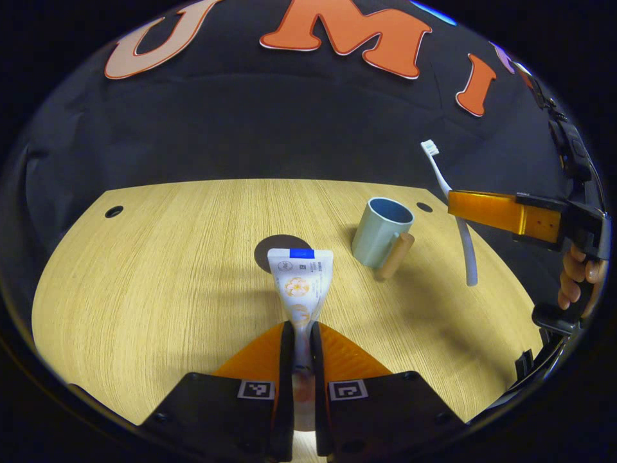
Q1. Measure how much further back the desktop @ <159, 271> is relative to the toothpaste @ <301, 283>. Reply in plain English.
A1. Behind the toothpaste @ <301, 283>, at a greater camera distance, sits the desktop @ <159, 271>, by 13.3 cm.

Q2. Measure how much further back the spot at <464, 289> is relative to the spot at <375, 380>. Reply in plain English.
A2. Behind the spot at <375, 380>, at a greater camera distance, sits the spot at <464, 289>, by 26.5 cm.

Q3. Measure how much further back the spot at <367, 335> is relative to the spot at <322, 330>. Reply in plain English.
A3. Behind the spot at <322, 330>, at a greater camera distance, sits the spot at <367, 335>, by 11.8 cm.

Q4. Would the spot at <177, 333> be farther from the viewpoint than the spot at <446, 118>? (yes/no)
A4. No.

